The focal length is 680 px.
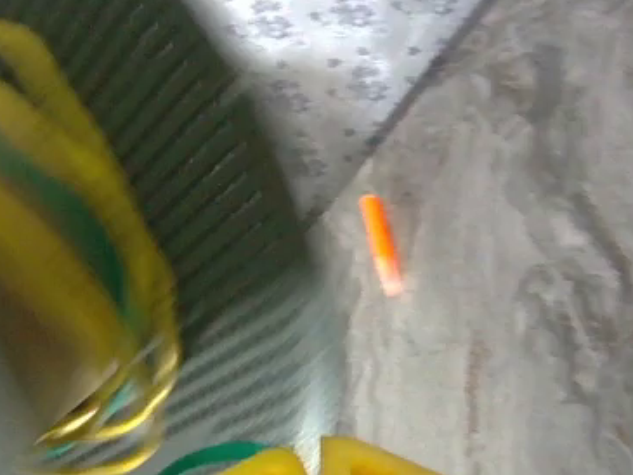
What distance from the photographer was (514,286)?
0.457 m

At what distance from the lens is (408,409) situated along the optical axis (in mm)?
495

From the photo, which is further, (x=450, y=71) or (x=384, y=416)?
(x=450, y=71)

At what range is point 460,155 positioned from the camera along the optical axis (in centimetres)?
58.2

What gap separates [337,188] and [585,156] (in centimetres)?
40.0

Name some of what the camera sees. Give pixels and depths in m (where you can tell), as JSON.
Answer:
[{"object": "green cable strand", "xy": [191, 461]}, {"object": "blurred coils", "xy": [87, 253]}, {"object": "table", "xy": [588, 253], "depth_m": 0.414}]

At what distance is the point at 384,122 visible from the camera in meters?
0.777

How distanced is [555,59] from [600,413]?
11.34 inches

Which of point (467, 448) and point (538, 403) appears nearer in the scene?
point (538, 403)

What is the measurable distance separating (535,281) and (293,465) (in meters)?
0.387

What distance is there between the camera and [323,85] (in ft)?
2.440

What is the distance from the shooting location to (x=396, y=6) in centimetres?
70.1

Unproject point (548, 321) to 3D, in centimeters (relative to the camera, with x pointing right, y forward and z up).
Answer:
(14.3, 41.8, -5.2)

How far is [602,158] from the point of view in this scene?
43.9 centimetres

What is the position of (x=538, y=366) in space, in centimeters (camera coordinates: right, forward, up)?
(13.4, 41.0, -7.8)

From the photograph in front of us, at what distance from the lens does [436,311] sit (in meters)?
0.518

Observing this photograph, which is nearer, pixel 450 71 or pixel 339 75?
pixel 450 71

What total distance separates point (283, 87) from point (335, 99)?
60 millimetres
